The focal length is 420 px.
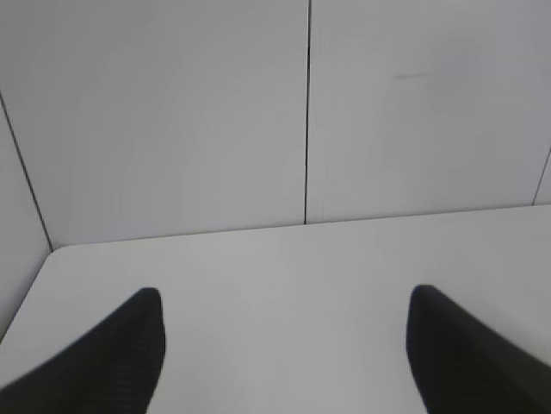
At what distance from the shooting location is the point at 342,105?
1.893ft

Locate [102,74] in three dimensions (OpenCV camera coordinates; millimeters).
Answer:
(-213, -145, 523)

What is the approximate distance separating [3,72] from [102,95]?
0.112 meters

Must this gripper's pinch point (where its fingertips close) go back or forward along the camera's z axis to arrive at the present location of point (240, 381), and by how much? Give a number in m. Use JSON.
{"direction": "forward", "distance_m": 0.312}

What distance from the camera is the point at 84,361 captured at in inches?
3.22

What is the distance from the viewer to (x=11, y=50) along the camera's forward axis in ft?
1.632

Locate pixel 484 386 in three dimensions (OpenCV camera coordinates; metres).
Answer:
(0.039, 0.036, 0.079)

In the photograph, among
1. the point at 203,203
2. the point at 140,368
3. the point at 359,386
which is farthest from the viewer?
the point at 203,203

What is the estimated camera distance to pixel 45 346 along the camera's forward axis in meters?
0.476

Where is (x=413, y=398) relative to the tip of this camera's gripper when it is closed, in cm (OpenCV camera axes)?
(13.0, 16.3, 29.1)

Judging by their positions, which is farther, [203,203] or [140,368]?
[203,203]

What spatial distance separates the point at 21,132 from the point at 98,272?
207mm

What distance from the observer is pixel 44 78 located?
1.697 ft

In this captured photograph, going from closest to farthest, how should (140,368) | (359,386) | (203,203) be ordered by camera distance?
(140,368) < (359,386) < (203,203)

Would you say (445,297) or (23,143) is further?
(23,143)

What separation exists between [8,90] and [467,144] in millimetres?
619

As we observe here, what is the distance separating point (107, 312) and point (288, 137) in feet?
1.062

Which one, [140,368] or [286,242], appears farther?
[286,242]

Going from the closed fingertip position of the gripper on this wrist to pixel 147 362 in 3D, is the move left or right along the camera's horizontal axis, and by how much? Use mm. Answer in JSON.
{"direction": "left", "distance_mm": 34}

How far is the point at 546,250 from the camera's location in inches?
23.69

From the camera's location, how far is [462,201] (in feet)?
2.234

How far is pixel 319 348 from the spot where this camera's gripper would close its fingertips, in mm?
373

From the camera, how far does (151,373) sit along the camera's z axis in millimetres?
109

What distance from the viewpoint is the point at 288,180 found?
627 millimetres

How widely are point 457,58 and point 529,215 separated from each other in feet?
0.960

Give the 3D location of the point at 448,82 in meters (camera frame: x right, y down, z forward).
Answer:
(0.233, -0.149, 0.576)

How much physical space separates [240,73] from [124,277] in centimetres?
31.1
